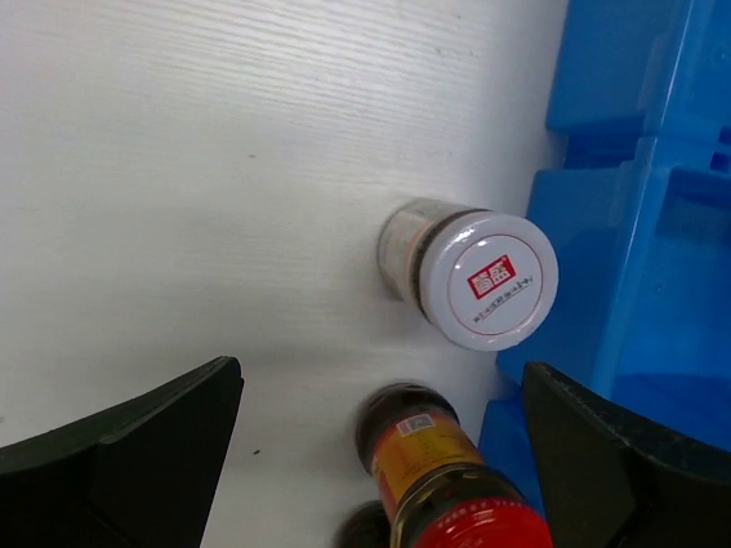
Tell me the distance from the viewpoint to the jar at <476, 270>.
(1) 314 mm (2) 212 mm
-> 2
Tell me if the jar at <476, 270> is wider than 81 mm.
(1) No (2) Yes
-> 1
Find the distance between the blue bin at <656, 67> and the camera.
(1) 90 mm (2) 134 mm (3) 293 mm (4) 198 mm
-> 4
